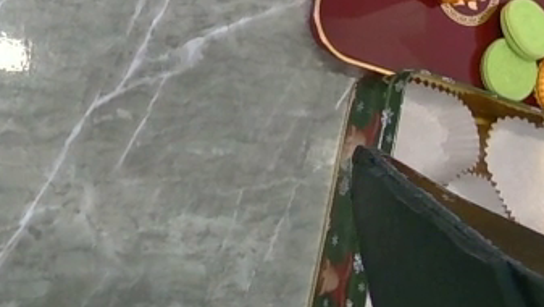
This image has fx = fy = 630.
Would pushing the green round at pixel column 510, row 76 toward the gripper mean moving it rightward in the camera's view? no
If the right half of the photo were blacked out, could you still see the green round? no
